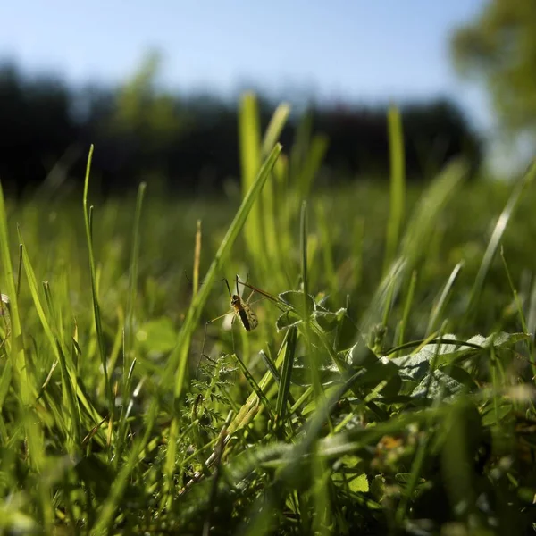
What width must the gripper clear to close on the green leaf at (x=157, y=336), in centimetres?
2.0 cm.

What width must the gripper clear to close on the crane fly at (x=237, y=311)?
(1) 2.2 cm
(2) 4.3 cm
1

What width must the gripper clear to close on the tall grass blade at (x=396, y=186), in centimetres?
0.8 cm.

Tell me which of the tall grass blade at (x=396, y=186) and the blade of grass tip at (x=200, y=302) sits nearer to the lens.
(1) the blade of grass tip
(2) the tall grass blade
1

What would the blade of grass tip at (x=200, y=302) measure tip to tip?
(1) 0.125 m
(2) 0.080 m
1

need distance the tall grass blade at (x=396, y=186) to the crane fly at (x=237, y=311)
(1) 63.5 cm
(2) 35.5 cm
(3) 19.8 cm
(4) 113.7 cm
3

